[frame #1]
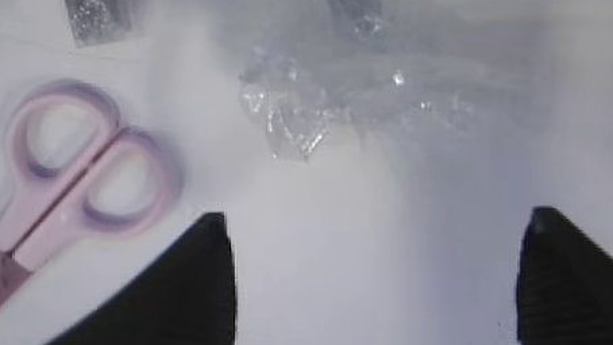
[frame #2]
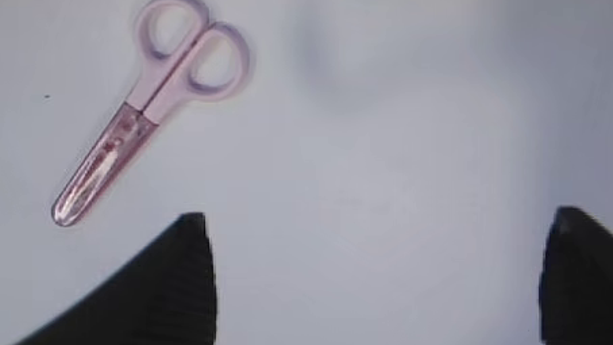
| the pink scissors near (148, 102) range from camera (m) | 0.299 |
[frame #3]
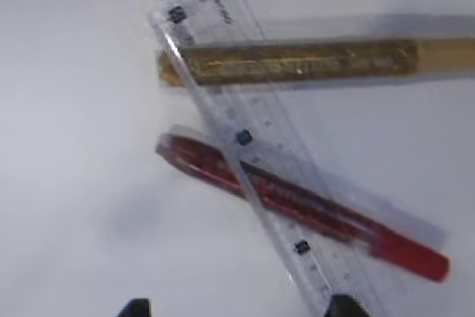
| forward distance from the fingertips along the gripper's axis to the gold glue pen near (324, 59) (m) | 0.126 |
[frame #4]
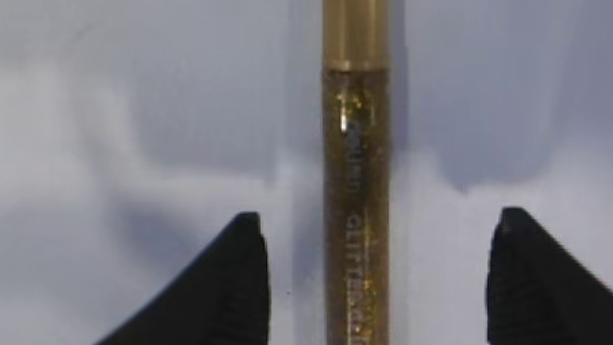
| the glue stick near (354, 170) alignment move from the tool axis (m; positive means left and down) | [+0.004, -0.002] |
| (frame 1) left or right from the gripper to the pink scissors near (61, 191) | left |
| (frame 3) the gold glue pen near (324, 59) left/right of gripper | right |
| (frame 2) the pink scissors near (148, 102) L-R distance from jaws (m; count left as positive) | +0.099 |
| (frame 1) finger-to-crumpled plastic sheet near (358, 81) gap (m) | 0.098 |
